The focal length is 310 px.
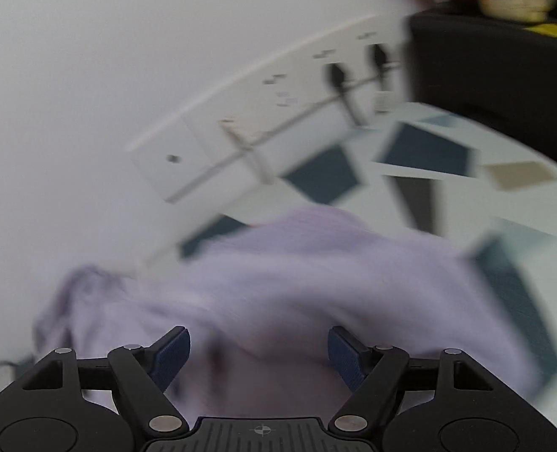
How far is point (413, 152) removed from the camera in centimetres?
35.9

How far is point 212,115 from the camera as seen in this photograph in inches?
14.63

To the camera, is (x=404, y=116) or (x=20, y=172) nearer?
(x=20, y=172)

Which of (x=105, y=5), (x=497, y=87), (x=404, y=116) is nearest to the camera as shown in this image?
(x=105, y=5)

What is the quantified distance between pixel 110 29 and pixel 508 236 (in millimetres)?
459

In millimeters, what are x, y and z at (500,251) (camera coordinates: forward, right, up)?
(233, 201, -17)

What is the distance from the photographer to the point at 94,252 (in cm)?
38.5

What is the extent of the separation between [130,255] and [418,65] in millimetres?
498

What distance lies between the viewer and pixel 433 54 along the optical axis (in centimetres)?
34.9

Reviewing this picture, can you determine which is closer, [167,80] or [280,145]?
[167,80]

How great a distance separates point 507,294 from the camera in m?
0.205

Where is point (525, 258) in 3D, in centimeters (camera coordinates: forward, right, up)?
(21.7, 22.1, -2.2)

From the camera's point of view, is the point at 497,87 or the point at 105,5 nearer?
the point at 105,5

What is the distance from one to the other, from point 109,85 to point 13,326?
1.348 ft

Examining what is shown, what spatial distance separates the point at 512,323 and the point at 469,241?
9.0 centimetres

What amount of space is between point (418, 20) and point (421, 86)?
10.6 cm

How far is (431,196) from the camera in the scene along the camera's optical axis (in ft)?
1.011

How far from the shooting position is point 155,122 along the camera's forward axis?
34.6cm

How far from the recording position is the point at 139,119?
0.335 m

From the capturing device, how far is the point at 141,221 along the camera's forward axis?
39.6 cm

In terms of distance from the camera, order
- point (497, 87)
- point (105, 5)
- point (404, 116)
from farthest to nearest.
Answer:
point (404, 116)
point (497, 87)
point (105, 5)

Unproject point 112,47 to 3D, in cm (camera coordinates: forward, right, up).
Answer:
(27.7, -18.0, 20.6)

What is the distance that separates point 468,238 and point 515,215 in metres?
0.062
